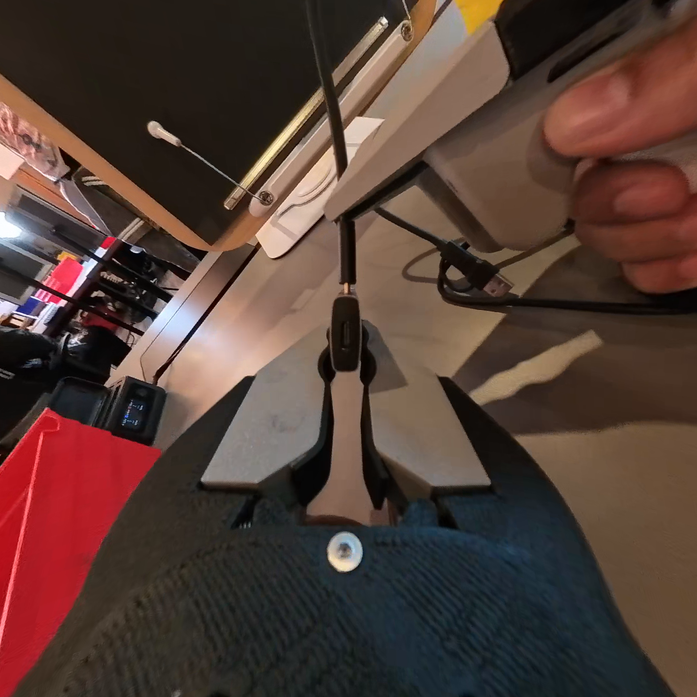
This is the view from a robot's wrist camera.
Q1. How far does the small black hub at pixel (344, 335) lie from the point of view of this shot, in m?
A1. Depth: 0.093m.

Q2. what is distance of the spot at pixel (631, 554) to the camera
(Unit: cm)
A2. Maybe 10.7cm.

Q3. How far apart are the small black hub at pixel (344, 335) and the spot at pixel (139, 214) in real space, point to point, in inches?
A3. Looks like 66.0in.

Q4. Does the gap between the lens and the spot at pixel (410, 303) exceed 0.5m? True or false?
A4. False.

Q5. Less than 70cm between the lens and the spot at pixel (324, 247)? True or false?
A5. True.

